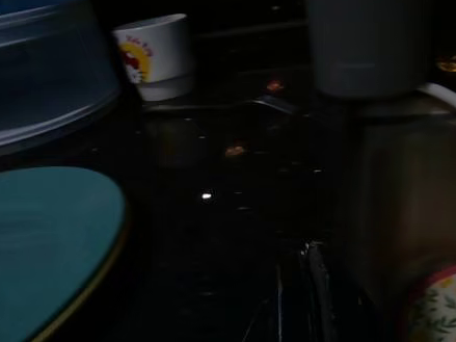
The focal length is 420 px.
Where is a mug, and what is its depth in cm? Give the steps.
Pixel: (154, 46)
Edges: (125, 65), (190, 52)
Size in the image = √((190 - 125)² + (65 - 52)²) = 66 px
True size ≈ 7.5 cm
Depth = focal length · true size / size in the image = 420 · 7.5 / 66 = 47.7 cm
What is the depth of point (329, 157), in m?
0.299
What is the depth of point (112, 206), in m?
0.235
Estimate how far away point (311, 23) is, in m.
0.387
